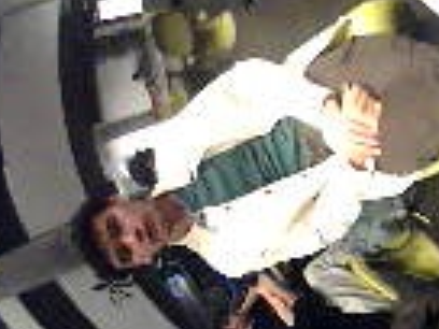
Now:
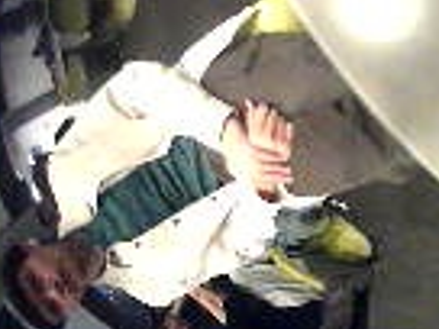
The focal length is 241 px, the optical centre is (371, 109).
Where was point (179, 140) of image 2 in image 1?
[280, 123]
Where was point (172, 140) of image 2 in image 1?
[275, 122]
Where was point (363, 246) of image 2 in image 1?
out of view
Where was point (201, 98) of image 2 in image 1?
[303, 83]
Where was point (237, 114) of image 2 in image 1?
[335, 95]
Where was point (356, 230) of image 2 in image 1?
[437, 249]
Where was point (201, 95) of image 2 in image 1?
[303, 81]
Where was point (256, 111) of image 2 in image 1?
[352, 92]
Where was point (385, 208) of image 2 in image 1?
out of view
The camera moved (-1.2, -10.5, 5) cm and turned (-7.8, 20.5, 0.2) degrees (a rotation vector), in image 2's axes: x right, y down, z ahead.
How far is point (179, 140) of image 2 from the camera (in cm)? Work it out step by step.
Match in image 1: (280, 123)
Lens distortion: too large to triangulate
Depth ≈ 42.7 cm
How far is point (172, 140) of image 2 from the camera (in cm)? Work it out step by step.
Match in image 1: (275, 122)
Lens distortion: too large to triangulate
Depth ≈ 42.1 cm
